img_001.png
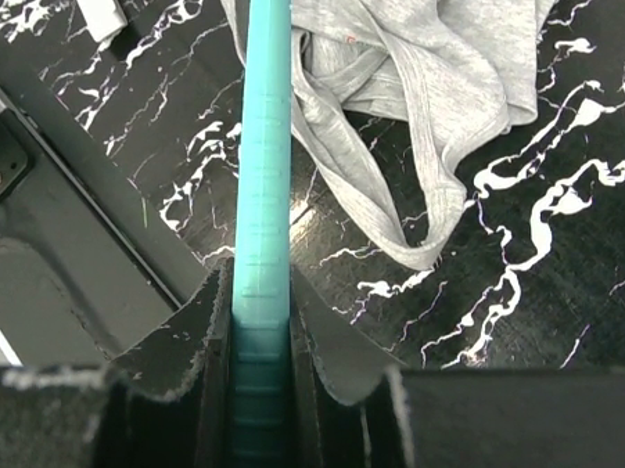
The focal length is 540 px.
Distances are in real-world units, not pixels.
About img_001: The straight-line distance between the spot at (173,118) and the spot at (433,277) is 23.3 cm.
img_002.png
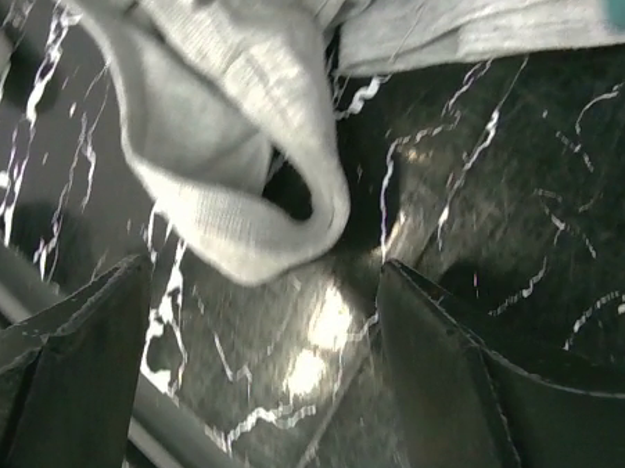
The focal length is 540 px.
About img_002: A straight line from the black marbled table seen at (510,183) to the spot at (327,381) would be 8.9 cm long.
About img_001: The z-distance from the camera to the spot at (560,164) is 35.7 cm.
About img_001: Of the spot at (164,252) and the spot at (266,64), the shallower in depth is the spot at (266,64).
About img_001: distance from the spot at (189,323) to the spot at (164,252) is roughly 32.5 cm
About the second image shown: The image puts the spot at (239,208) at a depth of 16.9 cm.
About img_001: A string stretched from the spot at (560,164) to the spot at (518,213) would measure 4.2 cm.
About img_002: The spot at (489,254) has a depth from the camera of 16.8 cm.
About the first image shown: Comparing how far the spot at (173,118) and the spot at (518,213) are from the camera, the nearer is the spot at (518,213).
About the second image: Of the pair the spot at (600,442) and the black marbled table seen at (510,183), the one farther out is the black marbled table seen at (510,183).
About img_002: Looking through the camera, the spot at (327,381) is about 19.1 cm away.
